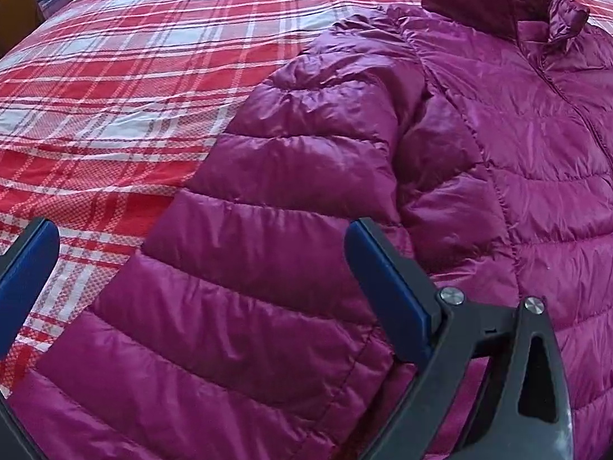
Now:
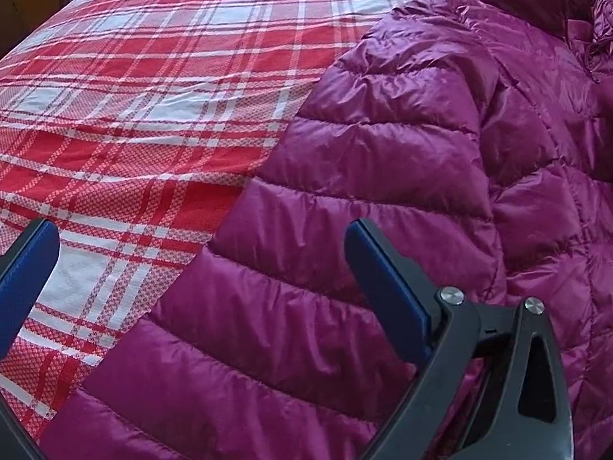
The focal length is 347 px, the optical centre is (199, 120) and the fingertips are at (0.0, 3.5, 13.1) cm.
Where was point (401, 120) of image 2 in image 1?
[314, 133]
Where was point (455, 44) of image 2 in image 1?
[383, 56]
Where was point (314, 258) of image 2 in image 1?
[226, 258]
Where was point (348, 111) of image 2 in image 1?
[270, 125]
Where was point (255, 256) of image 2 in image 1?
[177, 257]
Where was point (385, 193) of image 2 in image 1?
[291, 199]
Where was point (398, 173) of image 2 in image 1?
[303, 181]
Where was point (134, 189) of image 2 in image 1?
[83, 200]
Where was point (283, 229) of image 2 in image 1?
[202, 233]
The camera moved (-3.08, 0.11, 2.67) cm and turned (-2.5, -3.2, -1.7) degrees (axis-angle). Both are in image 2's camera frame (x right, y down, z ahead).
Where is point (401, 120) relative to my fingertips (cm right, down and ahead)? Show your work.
In image 1: (314, 133)
Lens distortion: too large to triangulate
Depth ≈ 16.2 cm
Right of the camera ≈ 10.8 cm
Down from the camera ≈ 0.0 cm
From the fingertips = (right, down, depth) − fingertips = (10.8, 0.0, 16.2) − (0.0, 3.5, 13.1) = (10.8, -3.5, 3.1) cm
Would the fingertips close on that exact spot? no
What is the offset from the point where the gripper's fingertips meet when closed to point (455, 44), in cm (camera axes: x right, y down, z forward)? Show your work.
In image 1: (383, 56)
Lens distortion: too large to triangulate
Depth ≈ 18.9 cm
Right of the camera ≈ 17.9 cm
Down from the camera ≈ -5.3 cm
From the fingertips = (right, down, depth) − fingertips = (17.9, -5.3, 18.9) − (0.0, 3.5, 13.1) = (17.9, -8.8, 5.8) cm
Would the fingertips close on that exact spot? no
